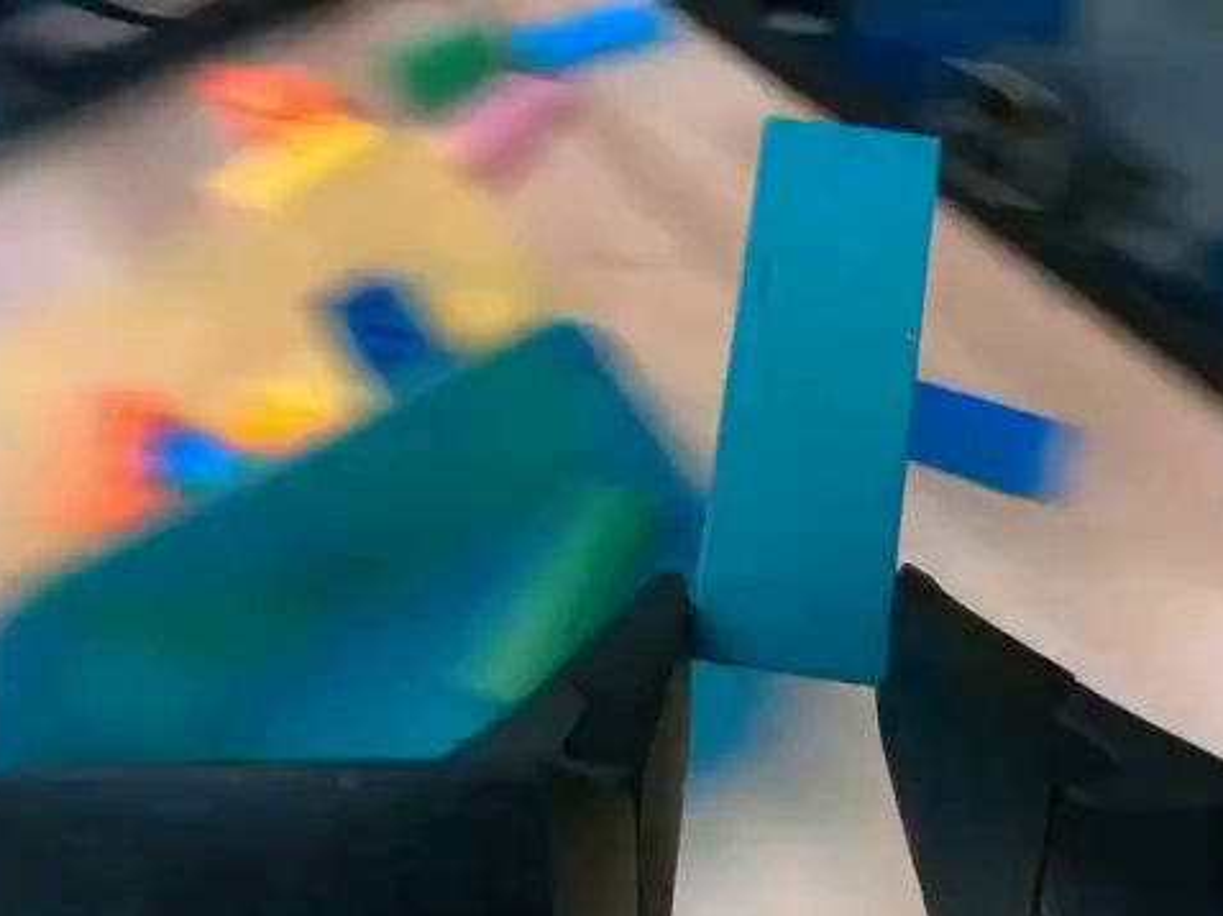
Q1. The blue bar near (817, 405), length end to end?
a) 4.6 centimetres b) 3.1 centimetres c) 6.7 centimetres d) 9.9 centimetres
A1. c) 6.7 centimetres

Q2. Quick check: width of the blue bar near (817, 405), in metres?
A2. 0.022 metres.

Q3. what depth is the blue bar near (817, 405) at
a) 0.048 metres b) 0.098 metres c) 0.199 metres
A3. b) 0.098 metres

